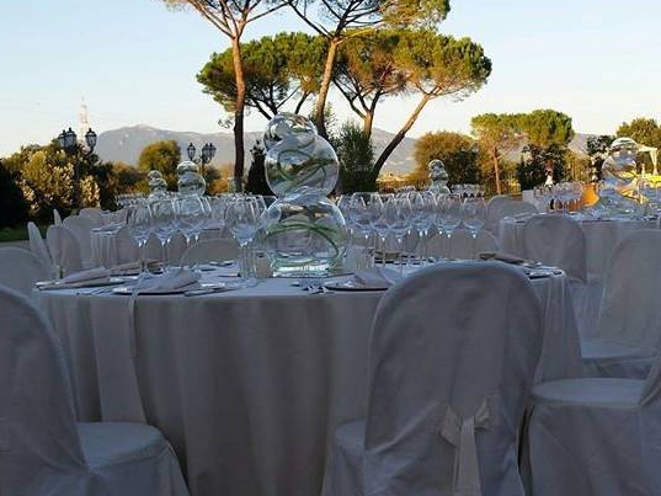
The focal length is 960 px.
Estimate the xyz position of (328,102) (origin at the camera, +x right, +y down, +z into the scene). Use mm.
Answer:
(-71, -4187, 27464)

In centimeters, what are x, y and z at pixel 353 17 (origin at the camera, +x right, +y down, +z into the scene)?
(60, -590, 2436)

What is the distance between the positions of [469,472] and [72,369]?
1239mm

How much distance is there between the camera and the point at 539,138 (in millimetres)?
41792

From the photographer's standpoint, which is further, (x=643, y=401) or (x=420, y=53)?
(x=420, y=53)

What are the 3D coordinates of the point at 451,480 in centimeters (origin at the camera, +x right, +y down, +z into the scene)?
(26, 50, 206)

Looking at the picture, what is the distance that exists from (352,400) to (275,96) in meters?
26.6

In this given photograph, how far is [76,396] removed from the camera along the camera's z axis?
2745 mm

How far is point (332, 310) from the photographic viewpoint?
7.81ft

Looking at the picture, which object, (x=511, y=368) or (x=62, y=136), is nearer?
(x=511, y=368)

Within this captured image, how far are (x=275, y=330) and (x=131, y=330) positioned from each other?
39 cm

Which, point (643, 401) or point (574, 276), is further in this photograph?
point (574, 276)

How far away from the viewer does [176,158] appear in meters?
57.0

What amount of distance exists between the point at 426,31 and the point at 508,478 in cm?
2499

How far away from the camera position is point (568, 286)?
2.85 meters

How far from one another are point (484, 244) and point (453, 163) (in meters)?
23.9

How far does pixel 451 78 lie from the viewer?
87.5ft

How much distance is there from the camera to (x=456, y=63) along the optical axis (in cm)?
2640

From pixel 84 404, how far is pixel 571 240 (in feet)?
10.2

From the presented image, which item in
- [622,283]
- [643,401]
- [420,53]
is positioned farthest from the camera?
[420,53]

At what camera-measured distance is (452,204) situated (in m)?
3.28

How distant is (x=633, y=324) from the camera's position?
3.35 meters

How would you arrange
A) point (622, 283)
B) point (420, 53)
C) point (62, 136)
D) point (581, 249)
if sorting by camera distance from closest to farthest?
point (622, 283), point (581, 249), point (62, 136), point (420, 53)
